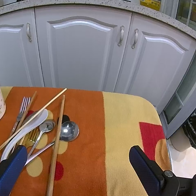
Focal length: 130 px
**Distance between point [103, 127] and point [173, 131] please
a) 79.6 centimeters
b) 156.9 centimeters
c) 40.4 centimeters**
a

**For this image, determine the depth of point [35, 95].
a) 7.2 centimeters
b) 29.9 centimeters
c) 14.7 centimeters
d) 61.2 centimeters**
b

**How far are point [16, 92] and point [80, 25] from each other?
a) 28.4 centimeters
b) 41.6 centimeters**
b

